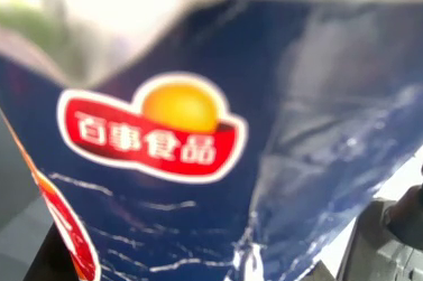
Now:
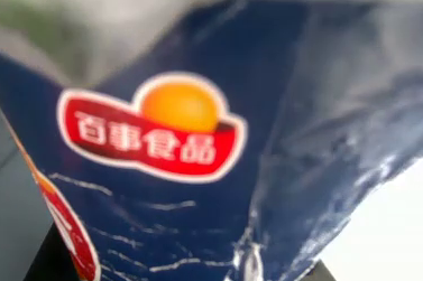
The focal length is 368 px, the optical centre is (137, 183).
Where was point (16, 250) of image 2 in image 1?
out of view
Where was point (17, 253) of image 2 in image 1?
out of view
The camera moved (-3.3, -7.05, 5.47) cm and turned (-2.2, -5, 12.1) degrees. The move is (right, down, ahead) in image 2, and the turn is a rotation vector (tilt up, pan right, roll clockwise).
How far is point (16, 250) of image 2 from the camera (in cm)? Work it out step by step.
Same point in image 1: out of view, so can't triangulate
Estimated depth ≈ 30.3 cm
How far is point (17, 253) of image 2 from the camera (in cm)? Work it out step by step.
Same point in image 1: out of view, so can't triangulate
Estimated depth ≈ 30.1 cm
